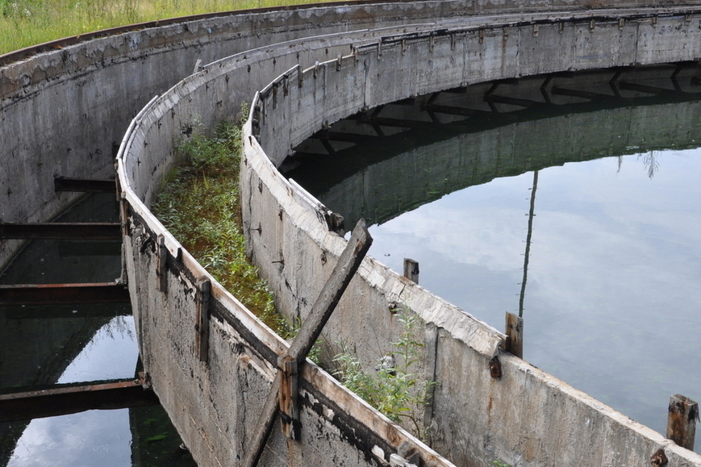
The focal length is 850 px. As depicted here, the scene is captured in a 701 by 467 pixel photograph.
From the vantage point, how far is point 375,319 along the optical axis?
18.9ft

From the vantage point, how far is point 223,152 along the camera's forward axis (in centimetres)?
1177

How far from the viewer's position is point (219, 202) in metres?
10.0

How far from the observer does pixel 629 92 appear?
22730mm

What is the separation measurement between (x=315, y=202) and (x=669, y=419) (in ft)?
10.7

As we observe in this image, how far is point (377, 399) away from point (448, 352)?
524 mm

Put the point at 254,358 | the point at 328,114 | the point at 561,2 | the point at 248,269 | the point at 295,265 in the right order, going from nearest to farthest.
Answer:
1. the point at 254,358
2. the point at 295,265
3. the point at 248,269
4. the point at 328,114
5. the point at 561,2

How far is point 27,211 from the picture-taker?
11400 millimetres

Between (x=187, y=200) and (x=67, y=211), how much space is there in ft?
12.2

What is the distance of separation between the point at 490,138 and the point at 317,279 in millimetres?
12831

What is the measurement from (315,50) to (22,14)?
555cm

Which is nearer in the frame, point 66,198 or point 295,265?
point 295,265

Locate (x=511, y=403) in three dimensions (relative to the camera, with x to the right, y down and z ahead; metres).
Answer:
(0.90, 0.95, 4.77)

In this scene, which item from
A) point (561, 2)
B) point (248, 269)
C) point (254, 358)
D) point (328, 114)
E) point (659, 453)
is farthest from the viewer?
point (561, 2)

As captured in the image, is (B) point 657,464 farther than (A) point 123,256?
No

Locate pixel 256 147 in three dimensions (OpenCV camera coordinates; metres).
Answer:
(-0.94, -0.86, 8.46)

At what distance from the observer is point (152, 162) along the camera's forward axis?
993 centimetres

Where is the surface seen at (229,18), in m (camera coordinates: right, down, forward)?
(-2.50, -4.43, 17.58)

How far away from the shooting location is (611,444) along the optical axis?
4.25 meters

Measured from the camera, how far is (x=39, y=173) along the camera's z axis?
38.4 feet

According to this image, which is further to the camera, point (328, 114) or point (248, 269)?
point (328, 114)

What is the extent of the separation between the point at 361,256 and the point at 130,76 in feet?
37.7

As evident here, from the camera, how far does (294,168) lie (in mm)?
15036
